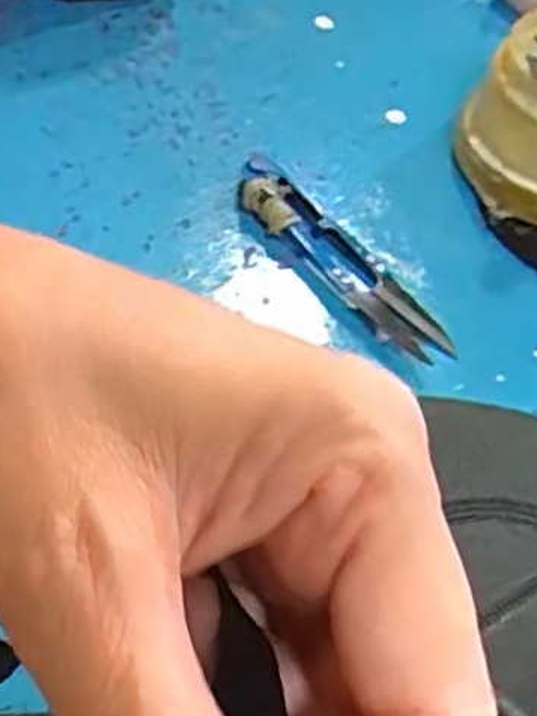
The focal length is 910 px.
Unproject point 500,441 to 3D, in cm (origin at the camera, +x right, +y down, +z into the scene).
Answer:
(7.4, 2.7, 29.9)

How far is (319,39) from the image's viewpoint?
0.426 meters

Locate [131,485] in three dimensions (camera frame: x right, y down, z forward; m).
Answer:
(-0.018, 0.017, 0.117)

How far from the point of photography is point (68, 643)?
0.349 ft

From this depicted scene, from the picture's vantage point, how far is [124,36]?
414 millimetres

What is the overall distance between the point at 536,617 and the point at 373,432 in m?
0.158

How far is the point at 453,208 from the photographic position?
1.206 ft

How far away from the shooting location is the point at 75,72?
397mm

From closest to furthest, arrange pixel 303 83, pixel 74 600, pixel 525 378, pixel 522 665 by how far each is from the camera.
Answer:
1. pixel 74 600
2. pixel 522 665
3. pixel 525 378
4. pixel 303 83

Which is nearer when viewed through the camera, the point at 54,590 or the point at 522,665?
the point at 54,590

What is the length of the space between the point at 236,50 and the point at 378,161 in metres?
0.089

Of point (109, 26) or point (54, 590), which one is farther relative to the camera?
point (109, 26)

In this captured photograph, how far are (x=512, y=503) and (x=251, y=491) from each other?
178mm

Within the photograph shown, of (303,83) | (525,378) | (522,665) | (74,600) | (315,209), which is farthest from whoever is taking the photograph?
(303,83)

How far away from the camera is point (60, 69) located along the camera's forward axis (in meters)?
0.396

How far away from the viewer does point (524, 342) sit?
32.9cm

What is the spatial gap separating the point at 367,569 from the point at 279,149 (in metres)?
0.281

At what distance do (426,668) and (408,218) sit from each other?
0.265 m

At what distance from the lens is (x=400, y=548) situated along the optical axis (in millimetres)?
119

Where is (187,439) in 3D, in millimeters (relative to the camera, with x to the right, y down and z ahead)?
(-11, 11, 123)

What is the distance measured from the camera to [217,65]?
0.409m

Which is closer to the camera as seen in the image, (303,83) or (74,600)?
(74,600)

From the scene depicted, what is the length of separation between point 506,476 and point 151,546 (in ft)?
0.637
